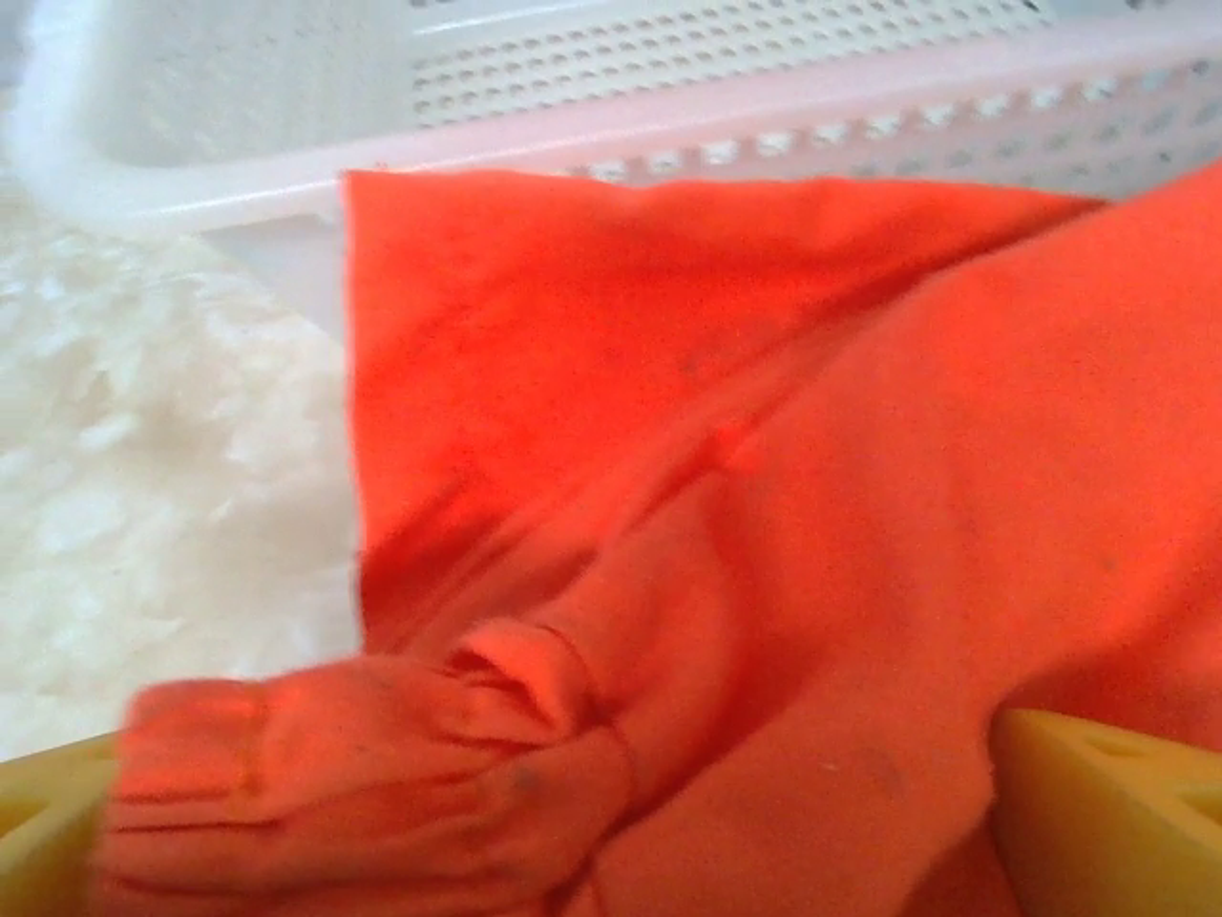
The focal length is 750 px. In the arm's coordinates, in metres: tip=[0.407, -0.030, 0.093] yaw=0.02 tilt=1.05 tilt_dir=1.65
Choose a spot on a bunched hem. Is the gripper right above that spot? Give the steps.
Bunched hem: pixel (382, 767)
Spot straight below the gripper: (616, 750)
Offset right in the picture ≈ -0.020 m
Offset up in the picture ≈ -0.007 m
Picture right, in the arm's axes = (cos(yaw), sin(yaw)) = (cos(0.02), sin(0.02)) = (1.000, 0.020)
Picture up, in the arm's axes = (-sin(yaw), cos(yaw)) = (-0.020, 1.000)
Move = offset right × picture right + offset up × picture up = -0.020 × (1.000, 0.020) + (-0.007) × (-0.020, 1.000) = (-0.020, -0.007) m
Goal = tip + move = (0.407, -0.030) + (-0.020, -0.007) = (0.387, -0.037) m
Distance to move = √((-0.020)² + (-0.007)²) = 0.021 m
Lined up (within 0.02 m)? 0.021 ≥ 0.02, so no
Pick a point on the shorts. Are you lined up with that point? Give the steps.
Shorts: pixel (823, 478)
Spot straight below the gripper: (616, 750)
Offset right in the picture ≈ 0.028 m
Offset up in the picture ≈ 0.029 m
Picture right, in the arm's axes = (cos(yaw), sin(yaw)) = (cos(0.02), sin(0.02)) = (1.000, 0.020)
Picture up, in the arm's axes = (-sin(yaw), cos(yaw)) = (-0.020, 1.000)
Move = offset right × picture right + offset up × picture up = 0.028 × (1.000, 0.020) + 0.029 × (-0.020, 1.000) = (0.027, 0.030) m
Goal = tip + move = (0.407, -0.030) + (0.027, 0.030) = (0.434, 0.000) m
Distance to move = √(0.027² + 0.030²) = 0.040 m
Lined up (within 0.02 m)? 0.040 ≥ 0.02, so no
